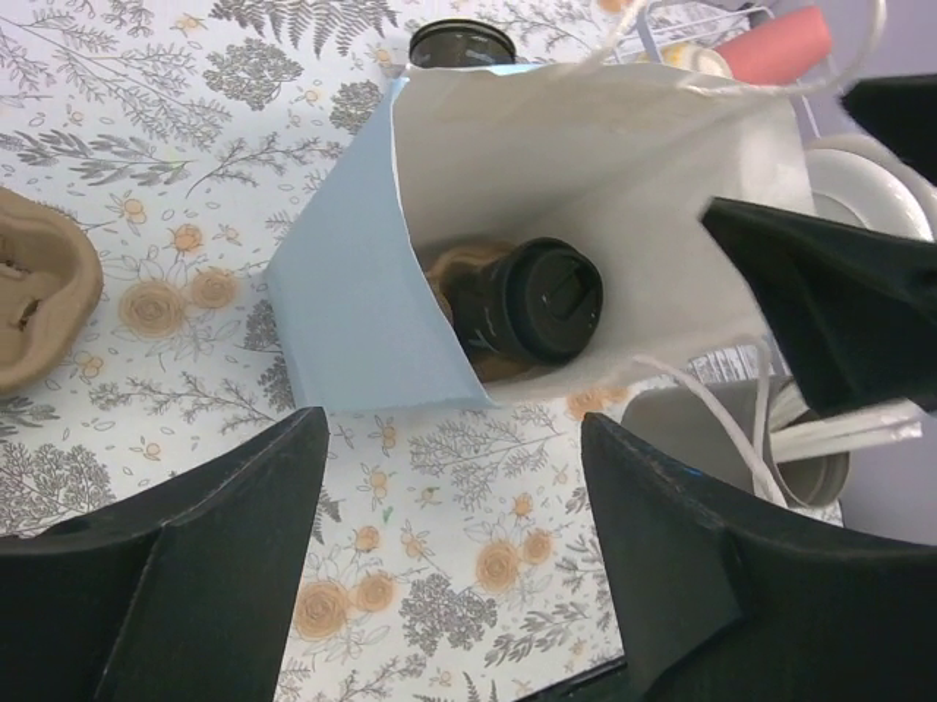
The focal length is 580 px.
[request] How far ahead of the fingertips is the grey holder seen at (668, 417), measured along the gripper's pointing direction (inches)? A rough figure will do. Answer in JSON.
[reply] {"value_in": 8}
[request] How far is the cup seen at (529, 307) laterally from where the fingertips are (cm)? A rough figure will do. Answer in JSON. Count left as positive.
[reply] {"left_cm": -5}
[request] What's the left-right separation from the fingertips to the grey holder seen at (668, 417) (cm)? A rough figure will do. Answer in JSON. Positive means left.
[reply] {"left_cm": -19}
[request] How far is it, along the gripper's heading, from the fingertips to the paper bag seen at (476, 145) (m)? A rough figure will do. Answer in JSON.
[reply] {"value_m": 0.18}
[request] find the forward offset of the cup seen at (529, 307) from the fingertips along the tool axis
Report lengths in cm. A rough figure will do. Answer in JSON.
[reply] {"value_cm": 18}
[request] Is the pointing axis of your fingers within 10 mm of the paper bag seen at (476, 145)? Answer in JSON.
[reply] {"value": false}
